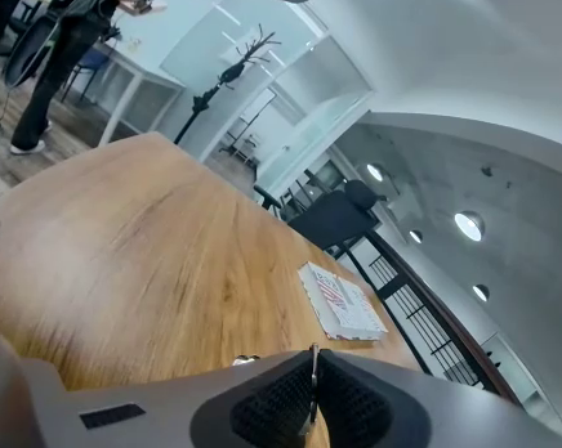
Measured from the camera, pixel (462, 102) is 126.4 centimetres away.
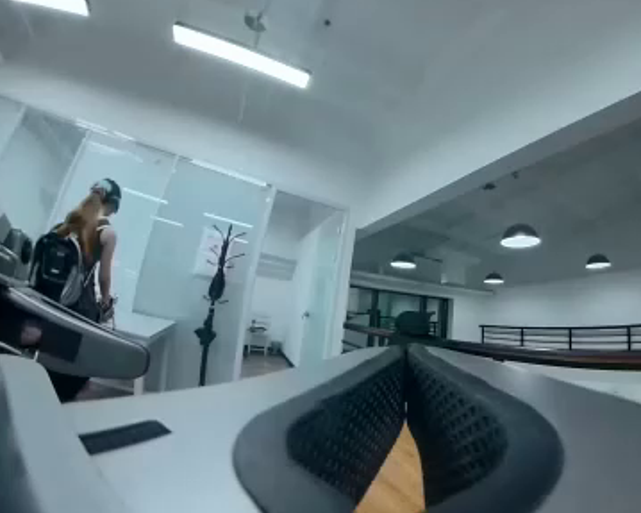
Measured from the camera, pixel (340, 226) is 381.2 centimetres away.
